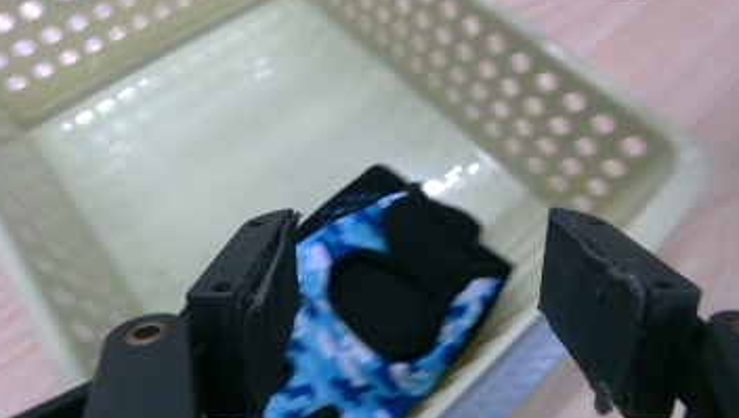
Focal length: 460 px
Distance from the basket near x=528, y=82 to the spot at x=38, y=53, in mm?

~260 millimetres

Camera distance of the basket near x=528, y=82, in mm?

~210 millimetres

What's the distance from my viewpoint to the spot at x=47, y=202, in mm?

~209 millimetres

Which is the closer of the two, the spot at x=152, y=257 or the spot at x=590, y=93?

the spot at x=590, y=93

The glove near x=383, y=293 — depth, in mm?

~196 millimetres

